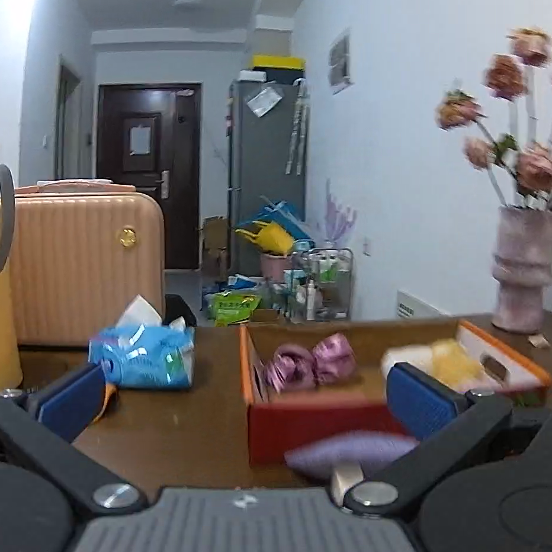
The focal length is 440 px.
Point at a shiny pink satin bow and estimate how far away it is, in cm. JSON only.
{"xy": [311, 366], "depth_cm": 54.1}
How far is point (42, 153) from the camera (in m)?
3.01
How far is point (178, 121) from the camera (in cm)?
476.2
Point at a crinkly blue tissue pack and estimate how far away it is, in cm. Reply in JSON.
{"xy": [142, 358], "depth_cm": 52.4}
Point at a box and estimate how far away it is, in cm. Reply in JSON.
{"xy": [311, 432], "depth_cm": 37.3}
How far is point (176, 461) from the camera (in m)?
0.39
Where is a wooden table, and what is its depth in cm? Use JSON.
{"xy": [177, 426], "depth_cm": 45.1}
